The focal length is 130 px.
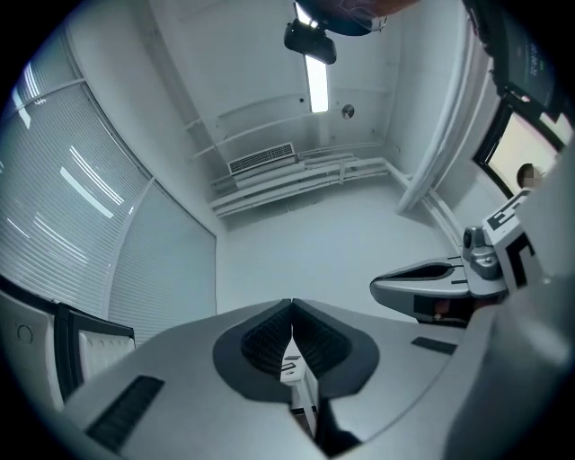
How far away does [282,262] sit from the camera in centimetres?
172.3

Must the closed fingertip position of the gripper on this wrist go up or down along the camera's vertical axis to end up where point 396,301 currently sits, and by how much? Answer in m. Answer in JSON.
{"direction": "down", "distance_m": 0.021}

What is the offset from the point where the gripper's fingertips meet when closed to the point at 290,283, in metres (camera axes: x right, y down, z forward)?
(0.011, 0.585, 1.456)

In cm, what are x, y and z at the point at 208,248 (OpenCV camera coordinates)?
(-100.1, 22.5, 154.2)

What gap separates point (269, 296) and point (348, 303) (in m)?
0.920

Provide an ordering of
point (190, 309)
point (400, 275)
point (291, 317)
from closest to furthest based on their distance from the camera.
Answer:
point (291, 317) < point (400, 275) < point (190, 309)

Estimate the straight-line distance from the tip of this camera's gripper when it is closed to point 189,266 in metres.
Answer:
1.442

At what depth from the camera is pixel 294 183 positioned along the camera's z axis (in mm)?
1909

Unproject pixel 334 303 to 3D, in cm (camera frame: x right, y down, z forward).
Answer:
(51.4, 82.2, 137.9)

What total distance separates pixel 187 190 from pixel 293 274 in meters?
1.635

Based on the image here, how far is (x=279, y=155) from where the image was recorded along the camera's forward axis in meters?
1.594

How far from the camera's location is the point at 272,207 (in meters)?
2.248

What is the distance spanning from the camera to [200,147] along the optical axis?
1.739 m

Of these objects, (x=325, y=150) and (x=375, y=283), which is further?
(x=325, y=150)

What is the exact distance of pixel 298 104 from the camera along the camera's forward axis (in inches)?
58.44

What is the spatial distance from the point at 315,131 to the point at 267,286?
7.784 ft

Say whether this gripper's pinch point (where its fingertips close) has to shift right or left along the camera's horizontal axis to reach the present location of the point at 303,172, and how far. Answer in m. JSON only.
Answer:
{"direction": "right", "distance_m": 0.186}

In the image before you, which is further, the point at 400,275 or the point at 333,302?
the point at 333,302

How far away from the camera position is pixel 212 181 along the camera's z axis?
202.0 centimetres

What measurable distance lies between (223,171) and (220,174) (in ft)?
0.291

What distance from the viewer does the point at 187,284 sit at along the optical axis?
102.1 cm

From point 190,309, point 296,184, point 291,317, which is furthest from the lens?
point 296,184

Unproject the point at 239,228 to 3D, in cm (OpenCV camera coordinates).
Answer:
(-81.3, -3.0, 214.3)

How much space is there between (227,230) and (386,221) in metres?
2.516

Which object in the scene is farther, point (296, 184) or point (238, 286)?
point (296, 184)

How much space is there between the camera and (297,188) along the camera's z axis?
1908mm

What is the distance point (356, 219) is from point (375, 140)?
1562 millimetres
